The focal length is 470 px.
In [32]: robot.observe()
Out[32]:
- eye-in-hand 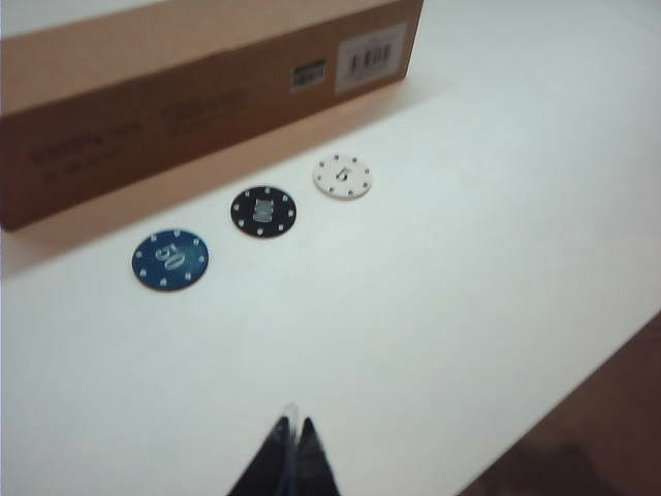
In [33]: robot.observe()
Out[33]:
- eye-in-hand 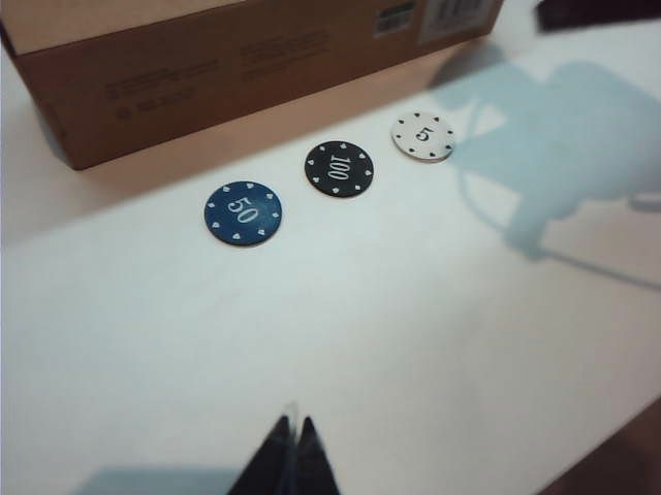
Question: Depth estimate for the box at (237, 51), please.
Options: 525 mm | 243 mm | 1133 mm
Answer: 243 mm

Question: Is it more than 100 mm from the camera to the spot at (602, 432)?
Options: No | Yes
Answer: Yes

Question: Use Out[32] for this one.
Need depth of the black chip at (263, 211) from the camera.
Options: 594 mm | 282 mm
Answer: 282 mm

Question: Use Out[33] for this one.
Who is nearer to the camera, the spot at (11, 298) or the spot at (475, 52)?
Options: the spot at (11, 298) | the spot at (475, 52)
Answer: the spot at (11, 298)

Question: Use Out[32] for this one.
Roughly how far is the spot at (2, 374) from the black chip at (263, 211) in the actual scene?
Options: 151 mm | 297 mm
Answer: 151 mm

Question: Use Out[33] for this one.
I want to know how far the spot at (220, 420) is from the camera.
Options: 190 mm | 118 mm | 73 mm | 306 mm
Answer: 190 mm

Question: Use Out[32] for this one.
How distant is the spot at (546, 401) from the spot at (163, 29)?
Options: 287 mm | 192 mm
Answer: 287 mm

